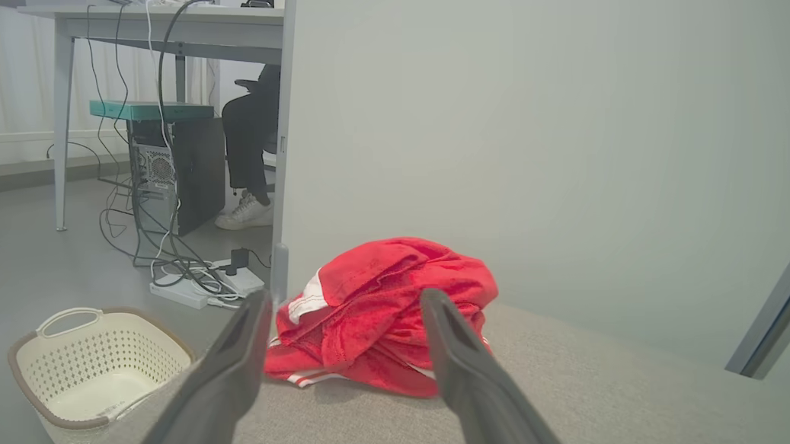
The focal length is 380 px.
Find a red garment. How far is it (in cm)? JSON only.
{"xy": [382, 310], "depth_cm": 28.5}
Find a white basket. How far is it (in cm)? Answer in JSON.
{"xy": [102, 352], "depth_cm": 73.6}
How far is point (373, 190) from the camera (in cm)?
79.3
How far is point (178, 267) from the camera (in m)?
1.235
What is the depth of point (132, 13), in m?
0.844
